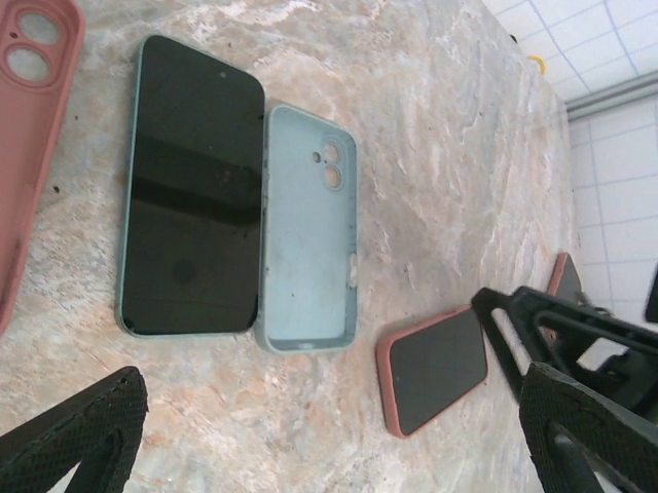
Suppose a sheet of paper hides the photo's right half. Would most of the pink case near 32,123 be hidden? no
Suppose the image is mirrored across its horizontal midline. Is the red-cased phone then left or right of centre? right
Suppose I mirror this picture across its vertical axis. Would the pink case near 32,123 then appear on the left or right? right
